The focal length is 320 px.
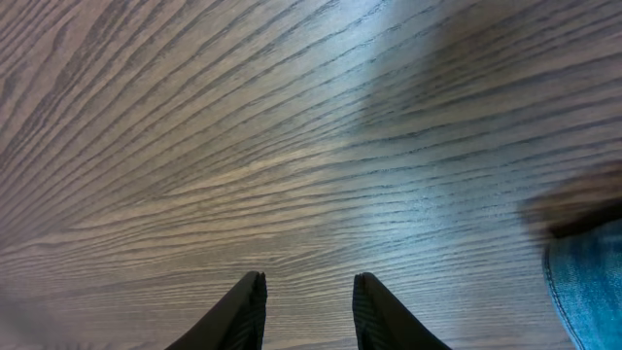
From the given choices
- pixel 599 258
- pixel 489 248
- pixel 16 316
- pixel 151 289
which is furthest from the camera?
pixel 16 316

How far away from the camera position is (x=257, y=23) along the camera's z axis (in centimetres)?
15.3

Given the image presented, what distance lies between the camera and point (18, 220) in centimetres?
31.7

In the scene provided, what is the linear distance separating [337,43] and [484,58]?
63 mm

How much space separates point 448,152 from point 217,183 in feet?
0.469

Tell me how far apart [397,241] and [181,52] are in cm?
16.5

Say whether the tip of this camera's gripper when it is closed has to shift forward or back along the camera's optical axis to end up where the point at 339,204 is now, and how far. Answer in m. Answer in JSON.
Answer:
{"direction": "forward", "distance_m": 0.095}

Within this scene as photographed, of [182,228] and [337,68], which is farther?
[182,228]

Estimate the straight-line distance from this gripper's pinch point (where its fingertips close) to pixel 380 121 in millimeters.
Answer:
95

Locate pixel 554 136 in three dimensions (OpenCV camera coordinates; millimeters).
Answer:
(109, -16, 138)

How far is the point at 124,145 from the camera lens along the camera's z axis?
0.220 metres

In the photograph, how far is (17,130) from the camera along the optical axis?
248mm

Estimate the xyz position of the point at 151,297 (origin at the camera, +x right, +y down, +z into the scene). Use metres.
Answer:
(-0.157, 0.123, 0.313)

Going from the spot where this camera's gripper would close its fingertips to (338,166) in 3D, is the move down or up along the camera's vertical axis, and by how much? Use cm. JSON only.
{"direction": "up", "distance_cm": 3.9}

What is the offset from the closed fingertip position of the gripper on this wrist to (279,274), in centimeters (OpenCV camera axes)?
(-2.1, 4.1, 14.3)

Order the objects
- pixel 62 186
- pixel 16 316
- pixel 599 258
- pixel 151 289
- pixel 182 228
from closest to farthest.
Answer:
1. pixel 599 258
2. pixel 182 228
3. pixel 62 186
4. pixel 151 289
5. pixel 16 316

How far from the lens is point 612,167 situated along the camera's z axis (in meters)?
0.137

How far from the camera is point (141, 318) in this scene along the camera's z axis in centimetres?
34.2

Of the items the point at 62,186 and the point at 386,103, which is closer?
the point at 386,103

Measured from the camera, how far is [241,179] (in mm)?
204

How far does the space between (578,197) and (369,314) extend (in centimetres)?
13.5

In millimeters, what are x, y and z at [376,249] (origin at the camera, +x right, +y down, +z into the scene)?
(43, 48, 198)

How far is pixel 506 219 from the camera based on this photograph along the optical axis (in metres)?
0.163

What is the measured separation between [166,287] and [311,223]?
0.180m

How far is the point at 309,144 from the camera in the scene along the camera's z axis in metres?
0.177

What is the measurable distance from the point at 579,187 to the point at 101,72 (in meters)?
0.269
